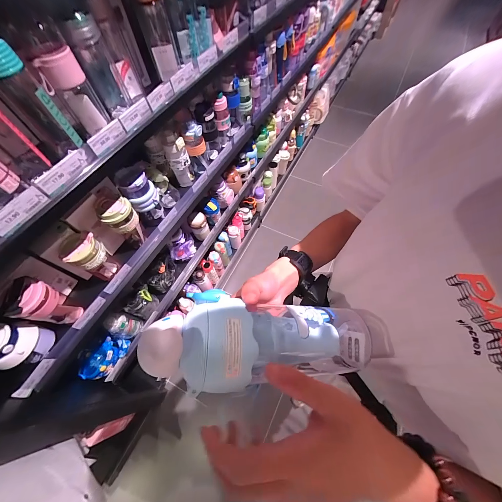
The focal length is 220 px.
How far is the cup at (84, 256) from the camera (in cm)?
64.0
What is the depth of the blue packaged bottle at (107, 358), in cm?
84.7
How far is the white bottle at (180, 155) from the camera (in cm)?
79.1
